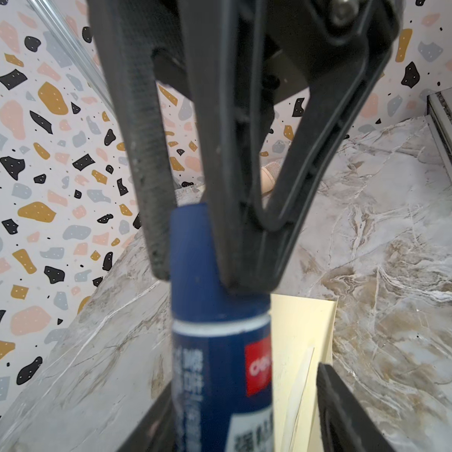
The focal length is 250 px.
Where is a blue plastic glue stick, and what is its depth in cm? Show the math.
Location: (207, 371)
Endpoints: (172, 329), (270, 326)
Apparent size = √((270 - 172)² + (329 - 326)²) = 98 px
True size ≈ 2.2 cm
Distance from the camera = focal length × true size / apparent size = 250 × 2.2 / 98 = 5.6 cm
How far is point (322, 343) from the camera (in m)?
0.283
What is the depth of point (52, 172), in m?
0.566
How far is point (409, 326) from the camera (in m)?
0.257
